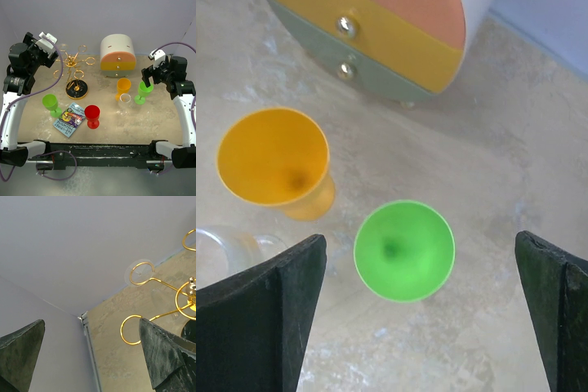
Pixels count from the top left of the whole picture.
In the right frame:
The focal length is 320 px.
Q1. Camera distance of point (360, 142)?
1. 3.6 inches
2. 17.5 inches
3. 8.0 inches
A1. 2.

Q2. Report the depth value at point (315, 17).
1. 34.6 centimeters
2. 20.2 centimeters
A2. 1.

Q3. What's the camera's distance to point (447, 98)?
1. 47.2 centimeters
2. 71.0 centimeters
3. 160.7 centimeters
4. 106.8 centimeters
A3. 1.

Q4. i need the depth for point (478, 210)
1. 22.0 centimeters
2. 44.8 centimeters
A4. 2.

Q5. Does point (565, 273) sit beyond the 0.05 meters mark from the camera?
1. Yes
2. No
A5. 1.

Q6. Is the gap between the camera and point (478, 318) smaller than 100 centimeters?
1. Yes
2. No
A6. 1.

